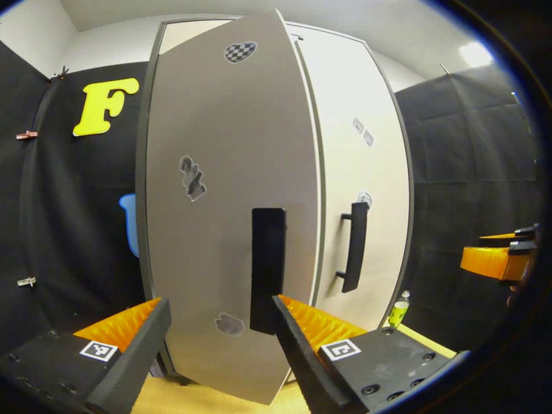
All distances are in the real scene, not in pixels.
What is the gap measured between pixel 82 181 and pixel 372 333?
3.263 ft

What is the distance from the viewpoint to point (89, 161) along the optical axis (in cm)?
61.1

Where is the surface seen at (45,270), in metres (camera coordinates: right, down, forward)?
(-0.954, 0.351, 0.468)

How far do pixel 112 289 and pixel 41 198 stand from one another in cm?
57.1

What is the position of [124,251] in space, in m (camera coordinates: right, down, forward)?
(-0.613, 0.225, 0.712)

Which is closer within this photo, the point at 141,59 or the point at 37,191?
the point at 37,191

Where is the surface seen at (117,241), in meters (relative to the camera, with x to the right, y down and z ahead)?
(-0.639, 0.175, 0.695)

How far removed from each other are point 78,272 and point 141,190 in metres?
0.769

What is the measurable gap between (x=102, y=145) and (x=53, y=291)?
819mm

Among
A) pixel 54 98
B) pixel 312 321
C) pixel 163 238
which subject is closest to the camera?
pixel 312 321

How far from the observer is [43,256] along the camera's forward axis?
0.473 meters

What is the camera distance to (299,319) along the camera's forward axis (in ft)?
0.375

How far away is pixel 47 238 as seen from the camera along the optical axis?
0.498 m

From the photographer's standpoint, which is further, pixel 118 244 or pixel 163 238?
pixel 118 244

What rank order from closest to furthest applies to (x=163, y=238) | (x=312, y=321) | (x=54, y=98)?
(x=312, y=321), (x=163, y=238), (x=54, y=98)

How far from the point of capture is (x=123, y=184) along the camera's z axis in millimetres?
696

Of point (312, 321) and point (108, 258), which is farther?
point (108, 258)

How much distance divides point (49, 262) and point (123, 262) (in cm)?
37.4

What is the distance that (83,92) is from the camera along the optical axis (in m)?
0.546

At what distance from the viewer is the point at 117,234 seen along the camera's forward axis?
0.694 m

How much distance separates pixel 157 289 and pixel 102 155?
2.383 ft

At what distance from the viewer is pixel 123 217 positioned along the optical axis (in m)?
0.705

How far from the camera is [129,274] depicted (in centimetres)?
72.1
